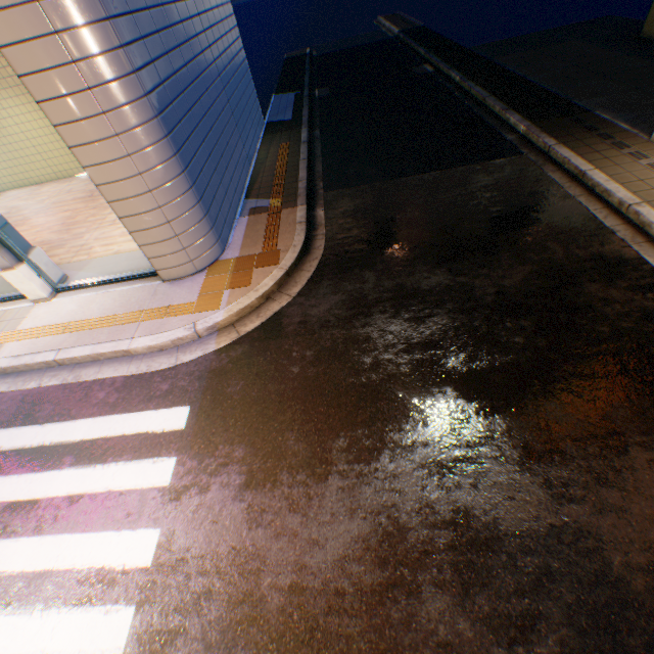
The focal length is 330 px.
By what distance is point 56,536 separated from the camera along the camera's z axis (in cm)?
379

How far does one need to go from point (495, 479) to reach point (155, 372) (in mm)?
4917

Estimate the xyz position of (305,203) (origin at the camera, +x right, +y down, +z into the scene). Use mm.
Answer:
(-515, -2886, 7664)

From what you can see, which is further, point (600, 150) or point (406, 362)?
point (600, 150)

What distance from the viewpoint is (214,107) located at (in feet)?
24.3

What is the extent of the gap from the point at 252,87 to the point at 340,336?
1109 cm

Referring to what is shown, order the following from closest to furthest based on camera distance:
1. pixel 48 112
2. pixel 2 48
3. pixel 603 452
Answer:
pixel 603 452
pixel 2 48
pixel 48 112

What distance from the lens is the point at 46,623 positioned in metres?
3.24

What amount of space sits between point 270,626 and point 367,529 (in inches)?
46.2

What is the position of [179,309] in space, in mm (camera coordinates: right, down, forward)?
(-2648, -321, 5863)

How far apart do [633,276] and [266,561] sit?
6158mm

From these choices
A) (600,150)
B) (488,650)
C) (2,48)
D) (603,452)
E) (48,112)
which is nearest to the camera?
(488,650)

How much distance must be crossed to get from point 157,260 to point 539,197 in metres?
7.52

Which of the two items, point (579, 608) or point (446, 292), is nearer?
point (579, 608)

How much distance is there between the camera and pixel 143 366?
17.6ft

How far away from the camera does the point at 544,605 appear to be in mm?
2707

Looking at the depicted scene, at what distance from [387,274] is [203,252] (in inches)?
140

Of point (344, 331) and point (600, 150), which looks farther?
point (600, 150)

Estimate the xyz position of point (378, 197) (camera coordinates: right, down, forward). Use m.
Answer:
(1.21, -3.03, 7.67)

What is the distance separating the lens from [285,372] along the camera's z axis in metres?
4.77

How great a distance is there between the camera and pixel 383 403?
164 inches

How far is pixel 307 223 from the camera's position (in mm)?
7180

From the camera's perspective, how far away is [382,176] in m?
8.35
